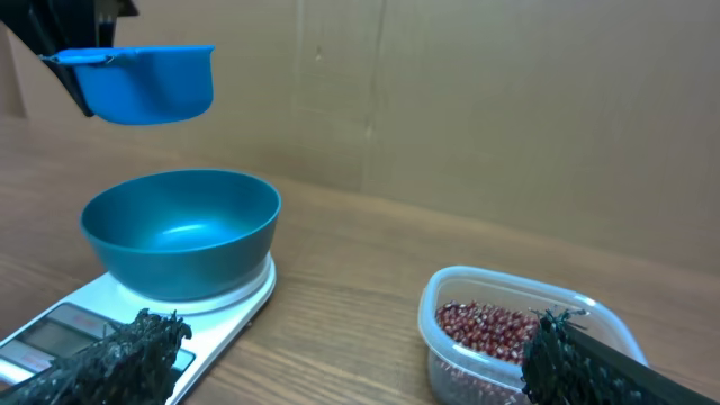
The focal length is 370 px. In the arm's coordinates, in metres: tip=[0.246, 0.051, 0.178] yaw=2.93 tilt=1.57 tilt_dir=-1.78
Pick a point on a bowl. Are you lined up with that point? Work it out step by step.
Bowl: at (178, 226)
Where the gripper would land if it went straight down: below the image
Error right in the image ≈ -0.179 m
Error up in the image ≈ 0.273 m
Image right, in the arm's axes = (cos(yaw), sin(yaw)) = (cos(2.93), sin(2.93)) = (-0.978, 0.210)
Image up, in the arm's axes = (-sin(yaw), cos(yaw)) = (-0.210, -0.978)
Move = error right × image right + error up × image up = -0.179 × (-0.978, 0.210) + 0.273 × (-0.210, -0.978) = (0.118, -0.305) m
Target = tip + move = (0.246, 0.051) + (0.118, -0.305) = (0.364, -0.254) m
Distance to move = √(0.118² + (-0.305)²) = 0.327 m
Lined up (within 0.02 m)? 0.327 ≥ 0.02, so no
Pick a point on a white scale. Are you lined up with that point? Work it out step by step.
White scale: at (65, 327)
Where the gripper would land if it went straight down: below the image
Error right in the image ≈ -0.217 m
Error up in the image ≈ 0.150 m
Image right, in the arm's axes = (cos(yaw), sin(yaw)) = (cos(2.93), sin(2.93)) = (-0.978, 0.210)
Image up, in the arm's axes = (-sin(yaw), cos(yaw)) = (-0.210, -0.978)
Move = error right × image right + error up × image up = -0.217 × (-0.978, 0.210) + 0.150 × (-0.210, -0.978) = (0.181, -0.192) m
Target = tip + move = (0.246, 0.051) + (0.181, -0.192) = (0.427, -0.141) m
Distance to move = √(0.181² + (-0.192)²) = 0.264 m
Lined up (within 0.02 m)? 0.264 ≥ 0.02, so no
